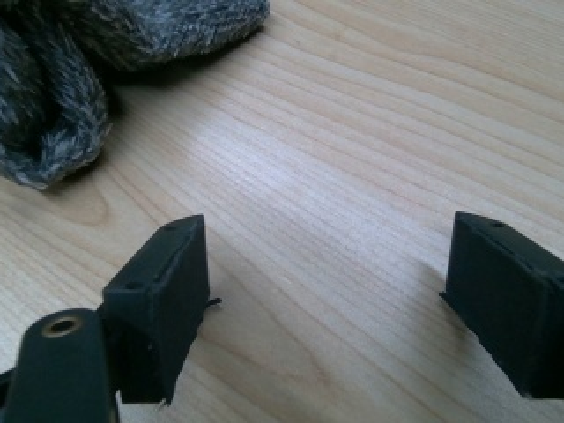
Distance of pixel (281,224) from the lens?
roughly 0.124 meters
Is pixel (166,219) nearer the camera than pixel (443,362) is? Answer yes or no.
no
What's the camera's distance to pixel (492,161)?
roughly 0.125 meters
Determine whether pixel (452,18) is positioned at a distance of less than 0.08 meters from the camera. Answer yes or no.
no
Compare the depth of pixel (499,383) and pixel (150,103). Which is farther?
pixel (150,103)
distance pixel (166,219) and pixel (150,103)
roughly 0.052 meters
